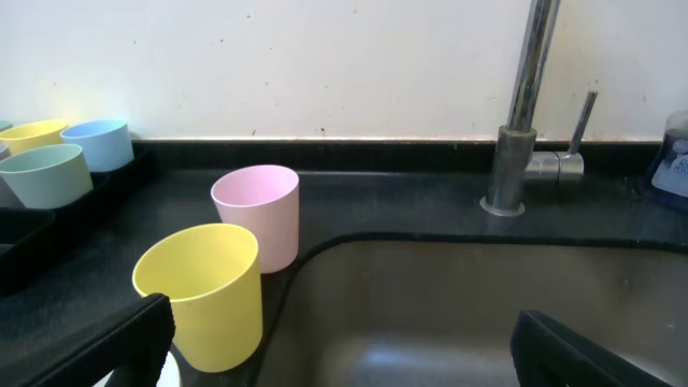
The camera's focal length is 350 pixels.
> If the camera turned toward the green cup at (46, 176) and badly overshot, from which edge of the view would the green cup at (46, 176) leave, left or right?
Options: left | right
right
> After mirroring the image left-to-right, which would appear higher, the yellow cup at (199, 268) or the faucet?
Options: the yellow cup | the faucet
the faucet
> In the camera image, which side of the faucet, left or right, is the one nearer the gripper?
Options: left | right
left
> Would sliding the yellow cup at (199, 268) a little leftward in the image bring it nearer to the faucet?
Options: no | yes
no
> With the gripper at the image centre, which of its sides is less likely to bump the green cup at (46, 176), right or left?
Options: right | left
right
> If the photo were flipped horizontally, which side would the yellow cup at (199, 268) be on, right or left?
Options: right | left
right
